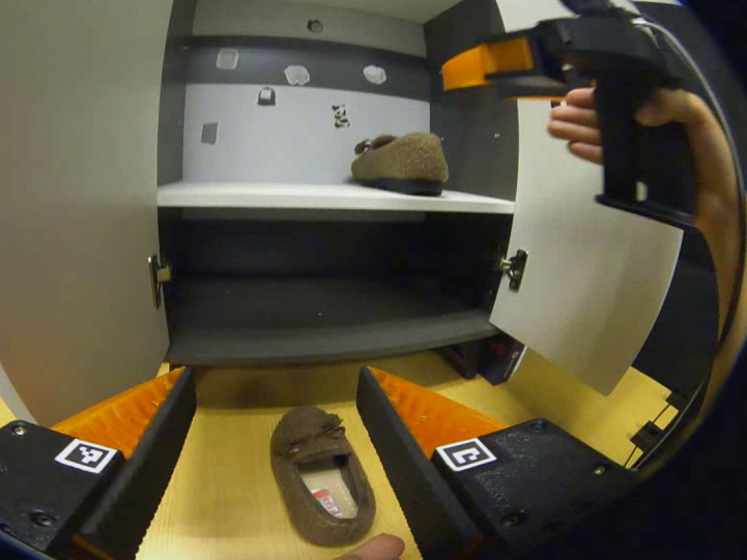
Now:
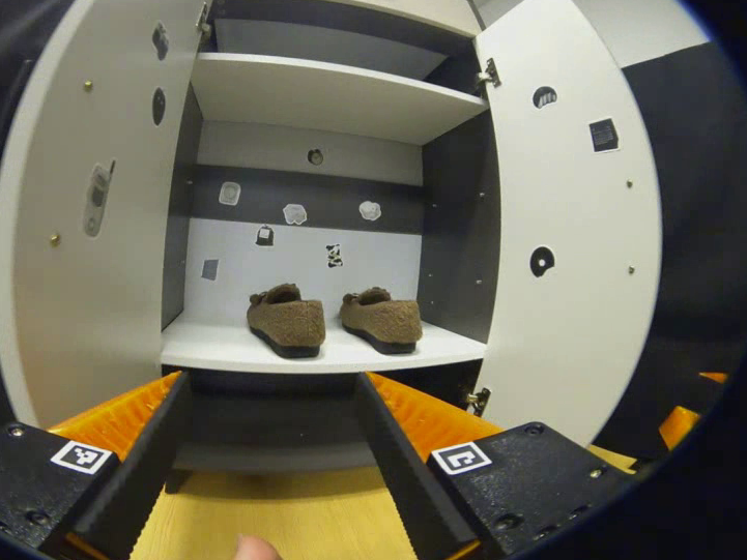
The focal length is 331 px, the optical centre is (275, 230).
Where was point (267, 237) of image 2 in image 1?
[269, 97]
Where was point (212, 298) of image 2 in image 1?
[213, 161]
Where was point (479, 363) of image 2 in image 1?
[509, 220]
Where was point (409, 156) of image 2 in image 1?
[411, 32]
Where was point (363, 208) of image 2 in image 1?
[367, 72]
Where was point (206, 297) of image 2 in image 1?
[206, 161]
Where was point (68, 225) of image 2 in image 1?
out of view
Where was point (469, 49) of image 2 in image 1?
out of view
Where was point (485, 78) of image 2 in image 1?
out of view
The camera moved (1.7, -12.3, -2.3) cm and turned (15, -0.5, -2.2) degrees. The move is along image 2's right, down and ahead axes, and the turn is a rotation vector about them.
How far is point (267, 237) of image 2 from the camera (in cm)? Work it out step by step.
In image 1: (269, 97)
Lens distortion: too large to triangulate
Depth by eye ≈ 62.2 cm
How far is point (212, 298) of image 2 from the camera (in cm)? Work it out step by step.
In image 1: (213, 161)
Lens distortion: too large to triangulate
Depth by eye ≈ 60.8 cm
